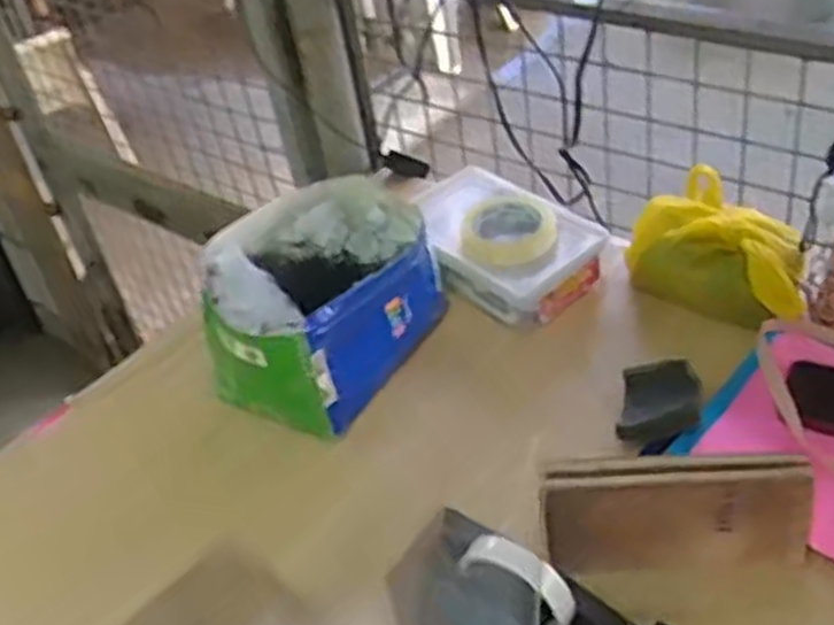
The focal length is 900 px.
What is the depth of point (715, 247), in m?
0.91
